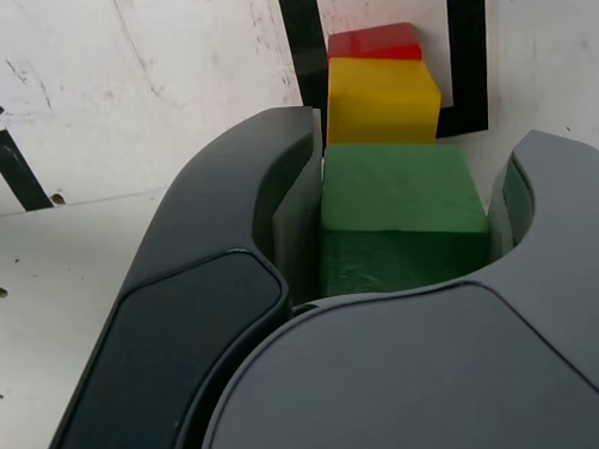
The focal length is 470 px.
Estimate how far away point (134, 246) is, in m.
0.308
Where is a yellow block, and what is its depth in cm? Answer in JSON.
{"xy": [382, 99], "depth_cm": 17.2}
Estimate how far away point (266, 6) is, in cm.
22.6
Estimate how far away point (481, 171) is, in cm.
27.0
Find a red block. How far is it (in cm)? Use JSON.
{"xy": [387, 42], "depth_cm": 20.6}
